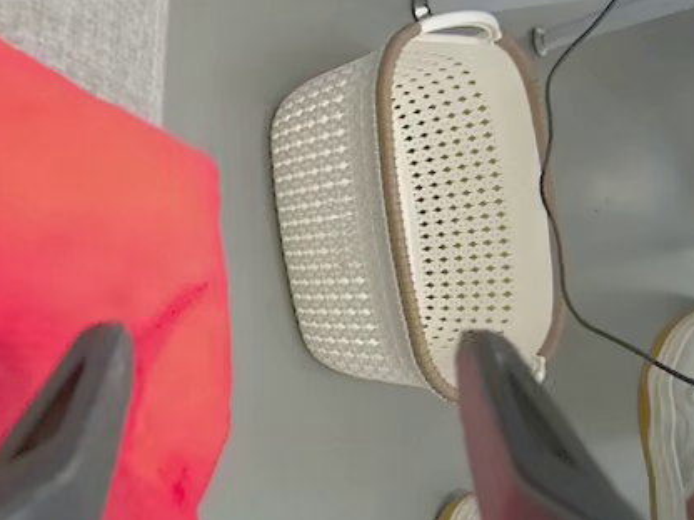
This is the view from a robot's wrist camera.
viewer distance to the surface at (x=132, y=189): 6.6in
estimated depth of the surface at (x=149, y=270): 6.7in
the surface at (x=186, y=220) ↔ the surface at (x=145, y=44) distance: 2.3in
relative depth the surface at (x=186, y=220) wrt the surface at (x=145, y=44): -1.1in
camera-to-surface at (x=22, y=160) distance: 5.9in
